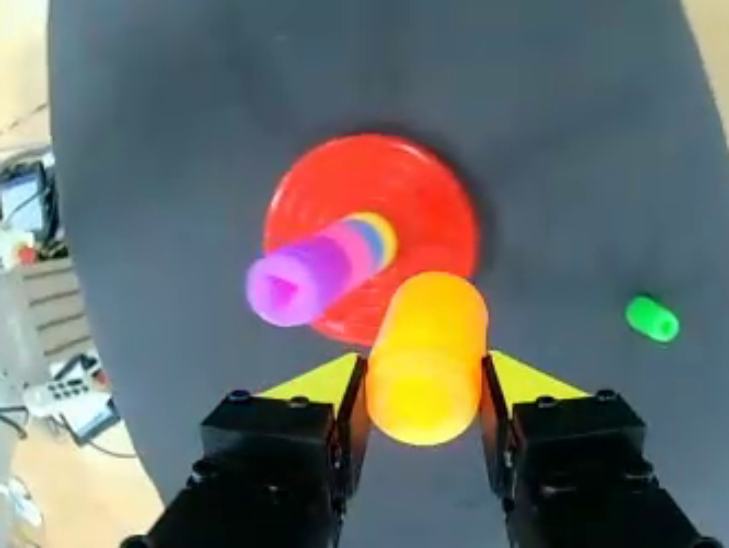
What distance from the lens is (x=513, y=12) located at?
32.6 centimetres

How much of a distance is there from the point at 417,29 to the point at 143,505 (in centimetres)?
178.7

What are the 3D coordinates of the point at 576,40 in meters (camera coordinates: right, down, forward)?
(0.174, -0.192, 0.320)

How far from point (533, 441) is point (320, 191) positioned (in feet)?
1.004

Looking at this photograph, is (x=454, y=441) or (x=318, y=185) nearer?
(x=318, y=185)

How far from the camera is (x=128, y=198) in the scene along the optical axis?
0.424m

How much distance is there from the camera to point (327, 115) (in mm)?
373

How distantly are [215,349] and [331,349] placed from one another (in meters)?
0.118

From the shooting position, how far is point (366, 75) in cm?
36.0

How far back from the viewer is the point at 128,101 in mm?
407

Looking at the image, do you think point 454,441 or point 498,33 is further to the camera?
point 454,441

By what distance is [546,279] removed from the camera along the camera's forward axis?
1.190ft

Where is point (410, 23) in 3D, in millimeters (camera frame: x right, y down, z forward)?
(34, -208, 345)

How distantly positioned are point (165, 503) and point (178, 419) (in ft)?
0.464

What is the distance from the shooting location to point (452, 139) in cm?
35.7

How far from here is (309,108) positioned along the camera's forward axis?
37.4 centimetres

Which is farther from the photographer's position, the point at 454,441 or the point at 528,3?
the point at 454,441
